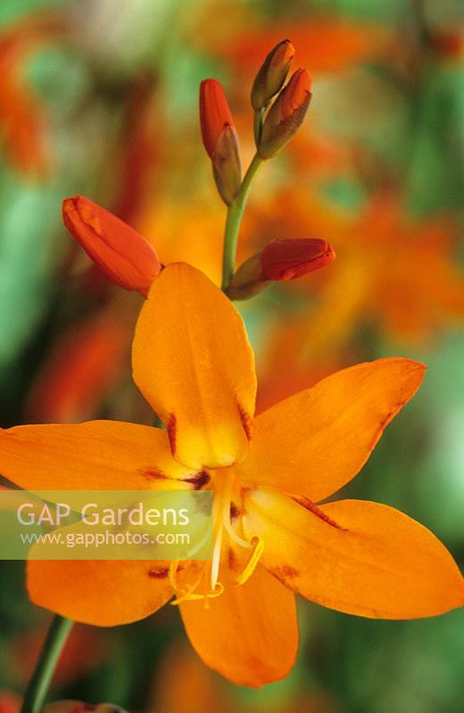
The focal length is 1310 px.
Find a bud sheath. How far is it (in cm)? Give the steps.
Pixel: (111, 244)
Endpoints: (64, 199), (152, 282)
Span in the image = √((152 − 64)² + (282 − 199)²) = 121 px
Physical span ≈ 1.6 cm
Depth = focal length × physical span ÷ span in the image = 1310 × 1.6 ÷ 121 = 17.3 cm
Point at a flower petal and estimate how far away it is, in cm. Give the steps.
Pixel: (195, 368)
Endpoints: (172, 265), (219, 466)
Span in the image = √((219 − 172)² + (466 − 265)²) = 206 px
Physical span ≈ 2.7 cm
Depth = focal length × physical span ÷ span in the image = 1310 × 2.7 ÷ 206 = 17.2 cm
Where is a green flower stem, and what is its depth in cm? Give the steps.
Pixel: (236, 221)
Endpoints: (222, 289), (256, 153)
Span in the image = √((256 − 222)² + (289 − 153)²) = 140 px
Physical span ≈ 1.9 cm
Depth = focal length × physical span ÷ span in the image = 1310 × 1.9 ÷ 140 = 17.8 cm
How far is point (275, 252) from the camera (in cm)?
18.0
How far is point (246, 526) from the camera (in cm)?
19.7
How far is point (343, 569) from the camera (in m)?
0.183
